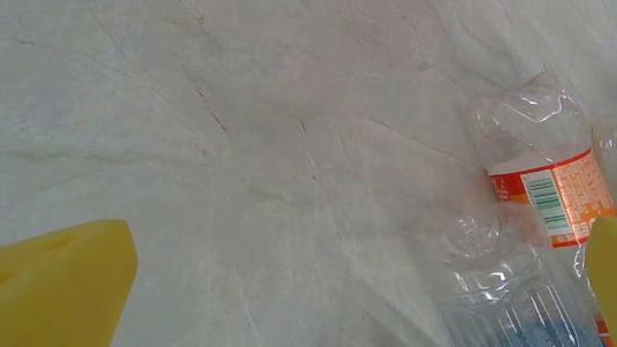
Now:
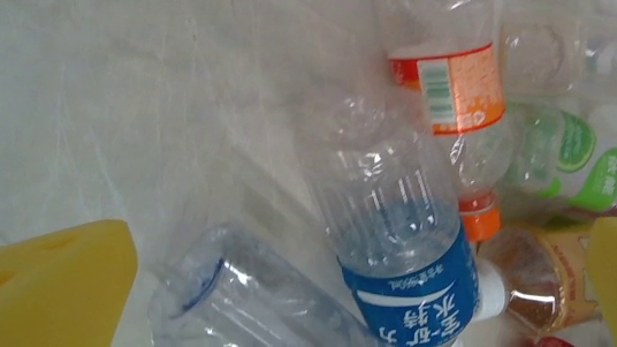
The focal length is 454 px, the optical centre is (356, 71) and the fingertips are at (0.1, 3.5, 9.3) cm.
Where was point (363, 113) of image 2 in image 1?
[476, 232]
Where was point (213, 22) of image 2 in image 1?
[329, 161]
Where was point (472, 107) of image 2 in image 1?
[586, 215]
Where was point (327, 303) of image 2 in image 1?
out of view
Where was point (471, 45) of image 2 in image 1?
[570, 153]
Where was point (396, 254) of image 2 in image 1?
out of view
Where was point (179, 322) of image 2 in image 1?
out of view
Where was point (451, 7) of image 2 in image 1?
[543, 119]
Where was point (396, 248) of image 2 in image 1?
out of view
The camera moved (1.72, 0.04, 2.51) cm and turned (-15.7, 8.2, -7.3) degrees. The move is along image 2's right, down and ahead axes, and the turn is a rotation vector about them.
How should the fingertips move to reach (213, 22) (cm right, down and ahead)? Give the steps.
Match in image 1: (329, 161)
Lens distortion: small
Without the rotation = (329, 161) rotated by (15.7, -8.2, 7.3) degrees = (260, 28)
Disparity in x = 260 - 213 = 47 px
Pixels from centre = 260 - 356 = -96 px
Depth = (focal length × move right - pixels from centre × move ahead) / disparity = (454 × 1.72 - (-96) × 2.51) / 47 = (780.88 - (-240.96)) / 47 = 1021.84 / 47 = 21.7 cm
Right of the camera = (x - centre x) × depth / focal length = (213 - 356) × 21.7 / 454 = -6.8 cm
Down from the camera = (y - centre y) × depth / focal length = (22 - 71) × 21.7 / 454 = -2.3 cm
From the fingertips = (right, down, depth) - fingertips = (-6.8, -2.3, 21.7) - (0.1, 3.5, 9.3) = (-6.9, -5.8, 12.4) cm
Is that point where the fingertips would close? no
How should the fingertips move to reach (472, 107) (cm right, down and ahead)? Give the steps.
Match in image 1: (586, 215)
Lens distortion: small, but there's too little parallax to triangulate reliably
Depth by eye ≈ 22.6 cm
Right of the camera = (x - centre x) × depth / focal length = (472 - 356) × 22.6 / 454 = 5.8 cm
Down from the camera = (y - centre y) × depth / focal length = (107 - 71) × 22.6 / 454 = 1.8 cm
From the fingertips = (right, down, depth) - fingertips = (5.8, 1.8, 22.6) - (0.1, 3.5, 9.3) = (5.7, -1.7, 13.3) cm
Is that point where the fingertips would close? no
